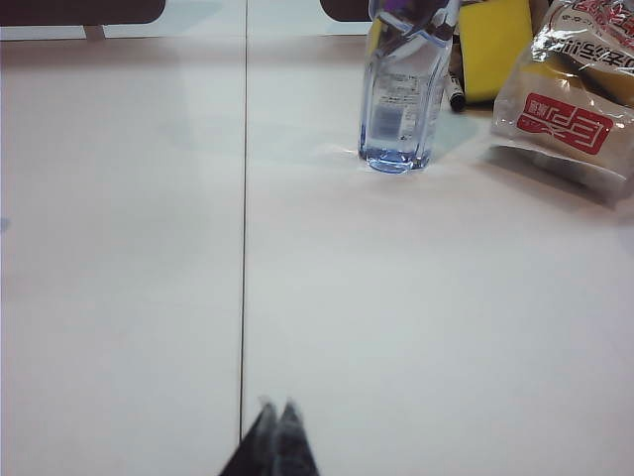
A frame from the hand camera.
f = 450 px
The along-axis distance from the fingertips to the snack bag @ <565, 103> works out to 26.3 centimetres.
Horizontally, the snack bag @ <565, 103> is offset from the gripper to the right.
